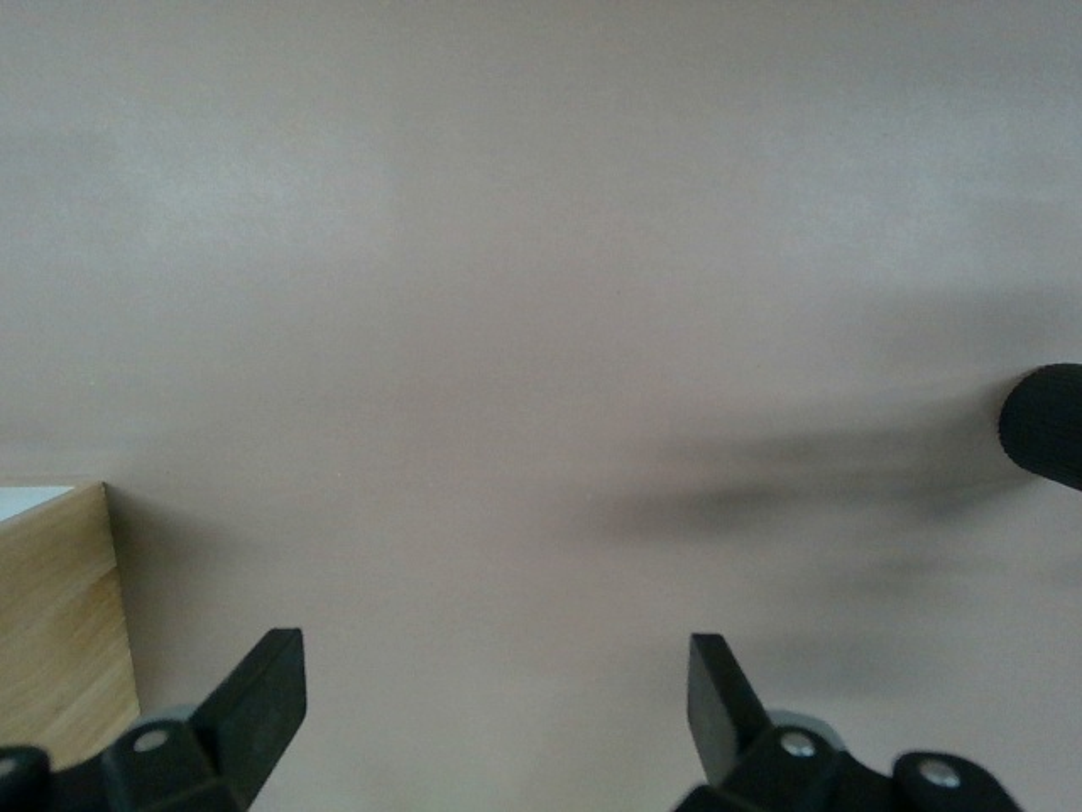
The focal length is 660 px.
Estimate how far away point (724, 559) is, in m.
0.567
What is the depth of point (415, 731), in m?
0.593
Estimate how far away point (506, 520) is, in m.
0.554
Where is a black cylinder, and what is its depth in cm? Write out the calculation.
Pixel: (1049, 425)
Edges: (1039, 367), (1039, 474)
Size in pixels = 474 - 367 = 107 px
Actual size ≈ 8.8 cm
Distance = focal length · actual size / size in pixels = 660 · 8.8 / 107 = 54.3 cm
